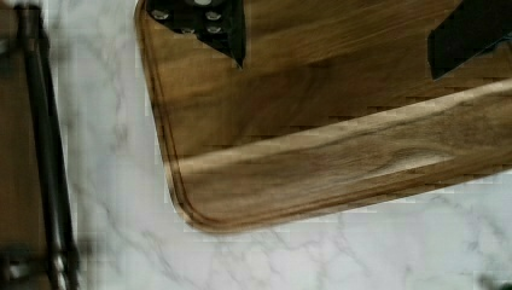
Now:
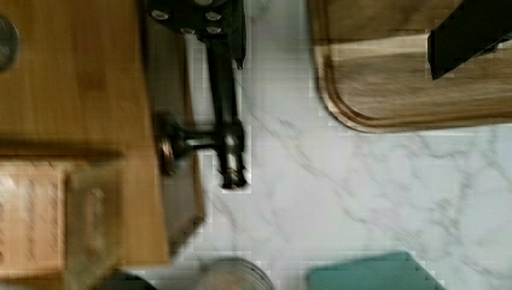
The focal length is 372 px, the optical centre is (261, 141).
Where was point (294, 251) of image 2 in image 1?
out of view
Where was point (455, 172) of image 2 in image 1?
[311, 262]
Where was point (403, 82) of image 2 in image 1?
[246, 184]
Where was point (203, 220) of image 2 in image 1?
out of view
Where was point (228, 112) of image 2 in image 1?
[60, 238]
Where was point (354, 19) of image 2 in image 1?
[195, 134]
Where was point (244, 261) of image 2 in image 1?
out of view
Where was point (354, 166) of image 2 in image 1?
[216, 268]
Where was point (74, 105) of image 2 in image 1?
out of view
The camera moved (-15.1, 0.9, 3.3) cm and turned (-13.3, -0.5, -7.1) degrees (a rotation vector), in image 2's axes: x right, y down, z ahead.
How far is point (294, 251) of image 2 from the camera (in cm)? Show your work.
In image 1: out of view, so can't triangulate
Estimated depth ≈ 39.4 cm
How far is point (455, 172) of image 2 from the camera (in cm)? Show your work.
In image 1: (311, 262)
Lens distortion: small
Without the rotation = (311, 262) rotated by (13.3, 0.5, 7.1) degrees = (302, 177)
Disparity in x = 302 − 455 = -153 px
Pixels from centre = 302 − 261 = 41 px
Depth = (focal length × move right − pixels from centre × move ahead) ÷ disparity = (372 × (-15.1) − 41 × 3.3) ÷ (-153) = (-5617.2 − 135.3) ÷ (-153) = -5752.5 ÷ (-153) = 37.6 cm
